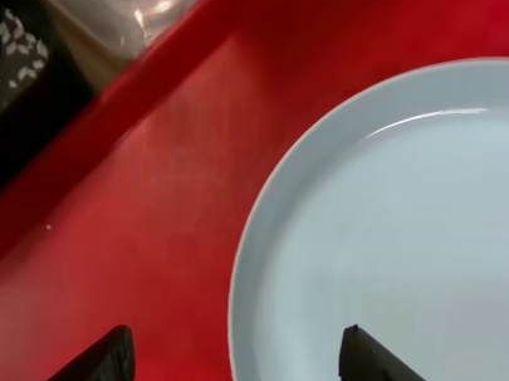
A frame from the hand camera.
Question: What's the sideways correction so the jaws line up with the round light blue plate @ (443, 224)?
Answer: Right 0.080 m.

Question: Is the round light blue plate @ (443, 224) still farther away than 0.037 m along the line the tool tip is pointing?
Answer: Yes.

